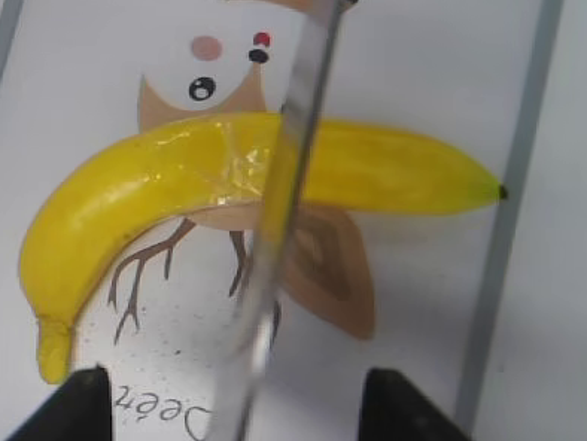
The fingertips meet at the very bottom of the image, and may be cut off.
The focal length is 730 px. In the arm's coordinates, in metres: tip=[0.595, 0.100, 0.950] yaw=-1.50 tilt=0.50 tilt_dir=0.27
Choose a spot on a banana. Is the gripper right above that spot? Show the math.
Banana: pixel (192, 164)
Going straight down, the gripper lands at: (274, 371)
Gap right in the picture: about -0.028 m
Gap up in the picture: about 0.075 m
Picture right, in the arm's axes = (cos(yaw), sin(yaw)) = (cos(-1.50), sin(-1.50)) = (0.071, -0.997)
Picture up, in the arm's axes = (-sin(yaw), cos(yaw)) = (0.997, 0.071)
Move = gap right * picture right + gap up * picture up = -0.028 * (0.071, -0.997) + 0.075 * (0.997, 0.071) = (0.073, 0.033) m
New position = tip + move = (0.595, 0.100) + (0.073, 0.033) = (0.668, 0.133) m
Distance to move = sqrt(0.073^2 + 0.033^2) = 0.080 m
Lined up (within 0.02 m)? 0.080 >= 0.02, so no
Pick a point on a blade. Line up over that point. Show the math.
Blade: pixel (239, 383)
Going straight down, the gripper lands at: (274, 371)
Gap right in the picture: about -0.014 m
Gap up in the picture: about -0.005 m
Picture right, in the arm's axes = (cos(yaw), sin(yaw)) = (cos(-1.50), sin(-1.50)) = (0.071, -0.997)
Picture up, in the arm's axes = (-sin(yaw), cos(yaw)) = (0.997, 0.071)
Move = gap right * picture right + gap up * picture up = -0.014 * (0.071, -0.997) + (-0.005) * (0.997, 0.071) = (-0.006, 0.014) m
New position = tip + move = (0.595, 0.100) + (-0.006, 0.014) = (0.589, 0.114) m
Distance to move = sqrt((-0.006)^2 + 0.014^2) = 0.015 m
Lined up already (within 0.02 m)? 0.015 < 0.02, so yes
